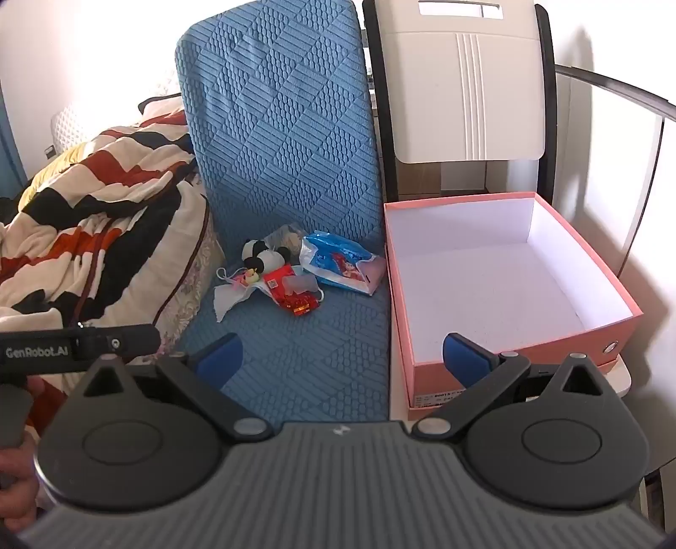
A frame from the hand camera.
Please compute the straight-line distance between the spot at pixel x=528, y=75 and the spot at pixel x=208, y=409.
[a] 1241 millimetres
[b] 610 millimetres
Answer: b
Which has the larger depth value, the spot at pixel x=528, y=75 or the spot at pixel x=111, y=93?
[a] the spot at pixel x=111, y=93
[b] the spot at pixel x=528, y=75
Answer: a
what's the real distance the spot at pixel x=159, y=248 to the spot at pixel x=111, y=93
[a] 1412 millimetres
[b] 2772 millimetres
[c] 10680 millimetres
[d] 5441 millimetres
Answer: a
What is the true 3D distance from the spot at pixel x=551, y=267 to the spot at pixel x=404, y=74?
[a] 849 millimetres
[b] 1709 millimetres
[c] 209 millimetres
[d] 421 millimetres
Answer: d
Estimate the distance between the camera and the spot at pixel x=159, y=248.
[a] 285 millimetres
[b] 484 millimetres
Answer: b
the spot at pixel x=594, y=258 vs the spot at pixel x=404, y=74, which is further away
[a] the spot at pixel x=404, y=74
[b] the spot at pixel x=594, y=258
Answer: a
